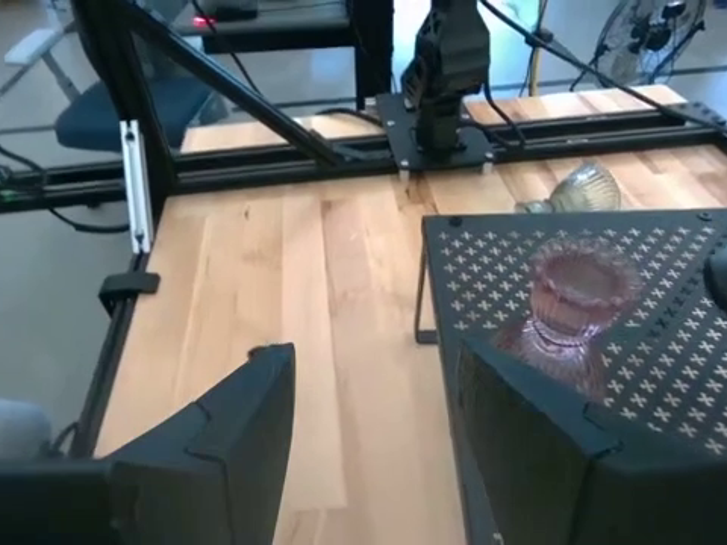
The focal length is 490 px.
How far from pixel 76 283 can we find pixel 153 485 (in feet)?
6.63

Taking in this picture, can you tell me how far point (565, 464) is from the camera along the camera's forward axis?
2.71 inches

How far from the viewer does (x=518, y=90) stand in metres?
2.69

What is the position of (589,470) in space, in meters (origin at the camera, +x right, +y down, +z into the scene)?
(0.029, 0.025, 0.064)

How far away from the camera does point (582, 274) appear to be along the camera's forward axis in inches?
7.49

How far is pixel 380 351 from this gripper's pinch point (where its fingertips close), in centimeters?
33.5

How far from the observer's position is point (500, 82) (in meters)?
2.80

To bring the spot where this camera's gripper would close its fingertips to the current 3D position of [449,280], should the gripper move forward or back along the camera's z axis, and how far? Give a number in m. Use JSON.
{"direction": "forward", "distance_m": 0.204}

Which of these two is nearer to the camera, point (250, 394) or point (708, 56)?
point (250, 394)

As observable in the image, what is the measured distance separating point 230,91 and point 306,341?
0.30m

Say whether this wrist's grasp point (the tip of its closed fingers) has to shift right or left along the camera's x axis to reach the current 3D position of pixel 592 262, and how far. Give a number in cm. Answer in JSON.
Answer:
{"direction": "right", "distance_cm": 8.4}

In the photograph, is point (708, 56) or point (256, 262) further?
point (708, 56)

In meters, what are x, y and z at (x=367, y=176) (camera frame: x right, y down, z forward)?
(0.004, -0.126, 0.646)

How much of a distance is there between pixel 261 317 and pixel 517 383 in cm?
41.1

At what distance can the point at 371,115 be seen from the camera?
2.459ft

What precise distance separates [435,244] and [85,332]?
160.7 cm

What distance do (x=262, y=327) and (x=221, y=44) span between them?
0.71m

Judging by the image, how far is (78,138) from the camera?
161.8cm

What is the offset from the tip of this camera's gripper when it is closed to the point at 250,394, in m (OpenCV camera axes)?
(-0.022, 0.000, -0.034)

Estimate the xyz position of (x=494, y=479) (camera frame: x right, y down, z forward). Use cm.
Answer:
(2.4, 3.8, 9.0)

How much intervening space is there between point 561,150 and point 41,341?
165.7 centimetres

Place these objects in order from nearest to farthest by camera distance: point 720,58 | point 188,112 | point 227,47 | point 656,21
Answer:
point 227,47 < point 188,112 < point 656,21 < point 720,58

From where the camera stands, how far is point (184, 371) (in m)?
0.43

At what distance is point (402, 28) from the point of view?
99.2 cm

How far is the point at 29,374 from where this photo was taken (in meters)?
1.47

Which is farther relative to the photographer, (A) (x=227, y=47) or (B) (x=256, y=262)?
(A) (x=227, y=47)

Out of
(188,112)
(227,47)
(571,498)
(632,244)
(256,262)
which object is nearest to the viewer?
(571,498)
